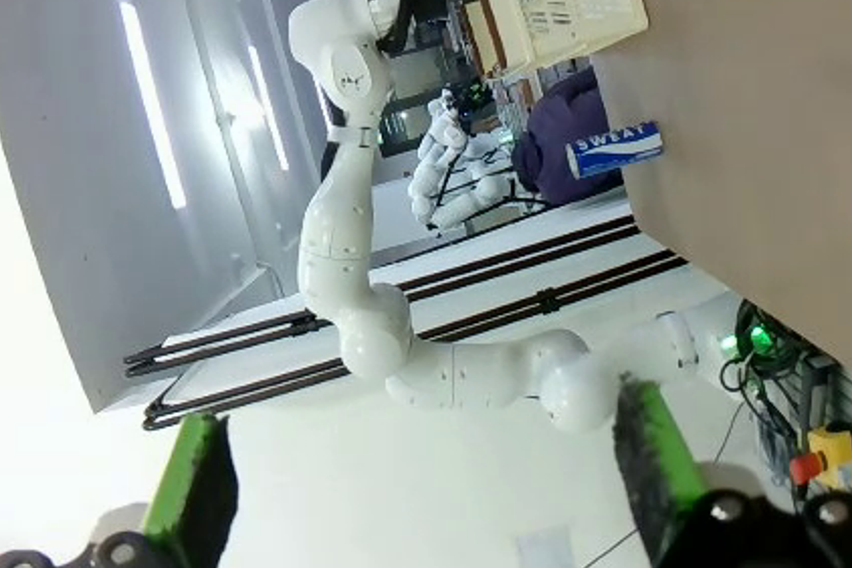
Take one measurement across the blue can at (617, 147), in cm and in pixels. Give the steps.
Real span: about 13.5 cm
Opposite edges: (570, 163), (659, 135)
Span in pixels = sqrt((659 - 570)^2 + (163 - 135)^2) = 93 px
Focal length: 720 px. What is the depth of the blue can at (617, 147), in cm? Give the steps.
Depth = focal length * real span / span in pixels = 720 * 13.5 / 93 = 104.5 cm
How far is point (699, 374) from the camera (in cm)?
112.0
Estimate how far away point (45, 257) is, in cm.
233.8
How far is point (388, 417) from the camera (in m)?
1.929
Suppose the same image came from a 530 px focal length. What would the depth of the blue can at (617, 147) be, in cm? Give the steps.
Depth = focal length * real span / span in pixels = 530 * 13.5 / 93 = 76.9 cm
